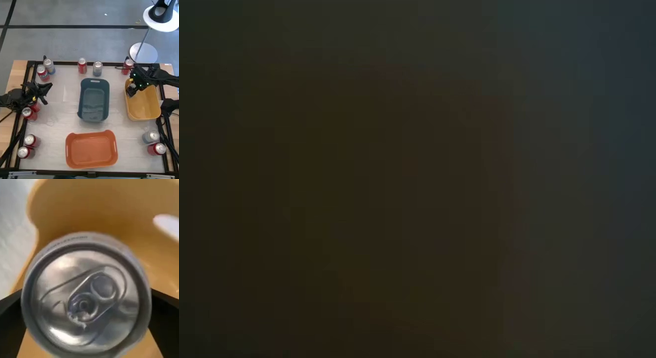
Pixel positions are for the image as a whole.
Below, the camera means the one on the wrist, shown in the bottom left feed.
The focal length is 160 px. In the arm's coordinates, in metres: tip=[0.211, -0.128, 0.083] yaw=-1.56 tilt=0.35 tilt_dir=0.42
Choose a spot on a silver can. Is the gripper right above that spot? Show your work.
Silver can: at (85, 296)
Spot straight below the gripper: (87, 296)
Error right in the image: about 0.000 m
Error up in the image: about 0.008 m
Image right, in the arm's axes = (cos(yaw), sin(yaw)) = (cos(-1.56), sin(-1.56)) = (0.011, -1.000)
Image up, in the arm's axes = (-sin(yaw), cos(yaw)) = (1.000, 0.011)
Move = error right * image right + error up * image up = 0.000 * (0.011, -1.000) + 0.008 * (1.000, 0.011) = (0.008, 0.000) m
Target = tip + move = (0.211, -0.128) + (0.008, 0.000) = (0.219, -0.128) m
Length of the move = sqrt(0.008^2 + 0.000^2) = 0.008 m
Lined up (within 0.02 m)? 0.008 < 0.02, so yes
